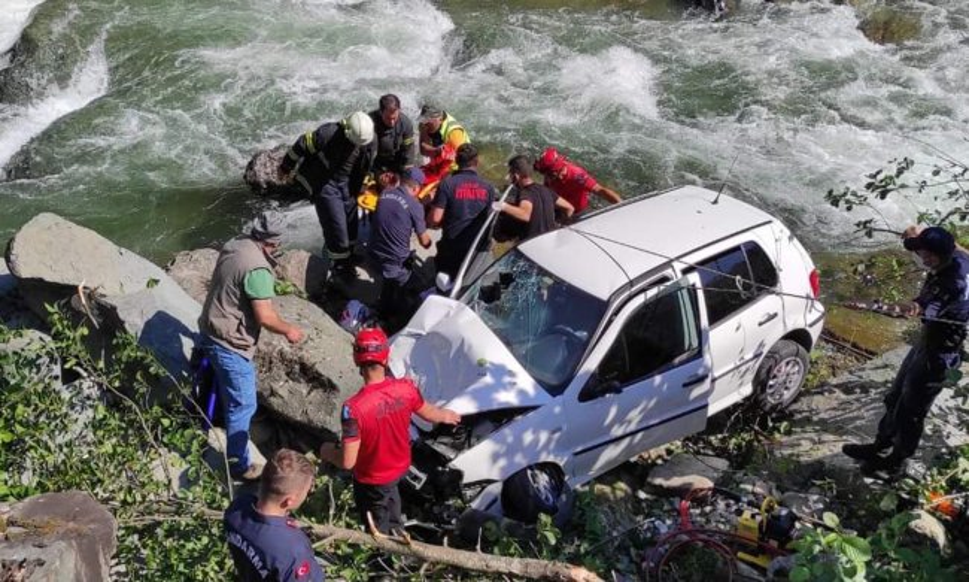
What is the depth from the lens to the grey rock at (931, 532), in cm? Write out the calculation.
Opposite edges: (912, 510), (948, 551)
Actual size parallel to the image plane: about 30.5 cm
Size in the image = sqrt((948 - 912)^2 + (551 - 510)^2) = 55 px
Focal length: about 960 px
Depth = focal length * actual size / size in the image = 960 * 30.5 / 55 = 532.4 cm
